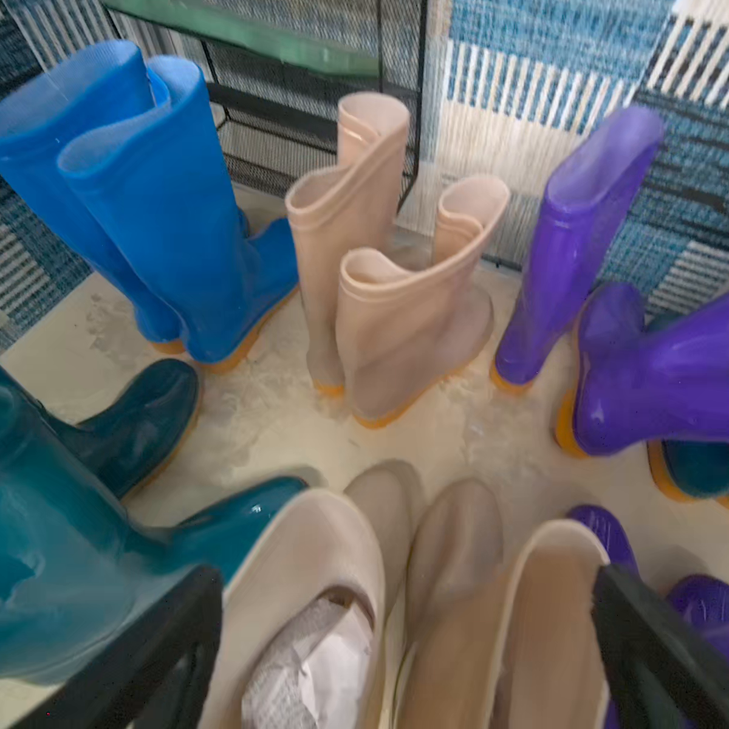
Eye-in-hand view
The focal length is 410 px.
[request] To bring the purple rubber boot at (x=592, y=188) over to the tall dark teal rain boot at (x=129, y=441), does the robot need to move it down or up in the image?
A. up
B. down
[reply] B. down
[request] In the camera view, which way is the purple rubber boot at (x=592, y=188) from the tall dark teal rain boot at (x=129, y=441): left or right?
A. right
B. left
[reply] A. right
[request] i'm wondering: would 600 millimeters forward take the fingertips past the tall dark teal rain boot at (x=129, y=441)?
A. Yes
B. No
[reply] A. Yes
